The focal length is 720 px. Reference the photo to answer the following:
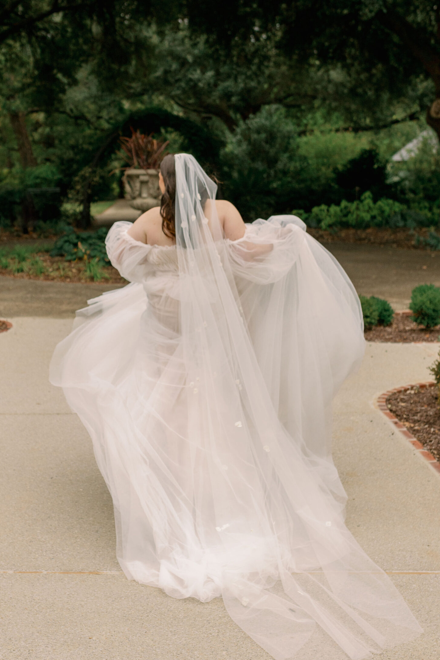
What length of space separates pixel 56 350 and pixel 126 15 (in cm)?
1507

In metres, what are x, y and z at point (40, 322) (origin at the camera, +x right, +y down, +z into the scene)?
(-2.05, -0.09, 8.23)

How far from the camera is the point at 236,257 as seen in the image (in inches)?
142

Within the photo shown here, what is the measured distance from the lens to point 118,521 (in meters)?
3.31

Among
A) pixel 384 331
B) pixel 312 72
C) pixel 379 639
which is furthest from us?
pixel 312 72

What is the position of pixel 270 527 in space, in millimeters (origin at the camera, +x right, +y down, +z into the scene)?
(233, 910, 3354)

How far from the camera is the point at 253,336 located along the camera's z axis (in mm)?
3763

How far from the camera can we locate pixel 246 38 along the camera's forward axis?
1706 centimetres

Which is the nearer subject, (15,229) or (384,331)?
(384,331)

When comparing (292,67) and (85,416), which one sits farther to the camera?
(292,67)

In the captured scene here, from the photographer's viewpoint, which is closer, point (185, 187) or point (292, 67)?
point (185, 187)

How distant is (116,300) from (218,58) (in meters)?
15.4

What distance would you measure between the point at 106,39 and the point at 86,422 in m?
16.2

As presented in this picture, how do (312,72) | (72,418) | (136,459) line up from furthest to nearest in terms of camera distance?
(312,72) → (72,418) → (136,459)

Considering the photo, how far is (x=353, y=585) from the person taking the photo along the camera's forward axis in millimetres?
3028

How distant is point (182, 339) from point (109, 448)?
2.10ft

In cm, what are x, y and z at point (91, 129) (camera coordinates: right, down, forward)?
(-491, -765, 2734)

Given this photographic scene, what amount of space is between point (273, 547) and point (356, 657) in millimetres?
734

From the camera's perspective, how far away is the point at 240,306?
3664 millimetres

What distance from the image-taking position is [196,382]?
357cm

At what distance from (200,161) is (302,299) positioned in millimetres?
13388

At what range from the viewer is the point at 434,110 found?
17.3m

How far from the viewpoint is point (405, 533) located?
3.55m
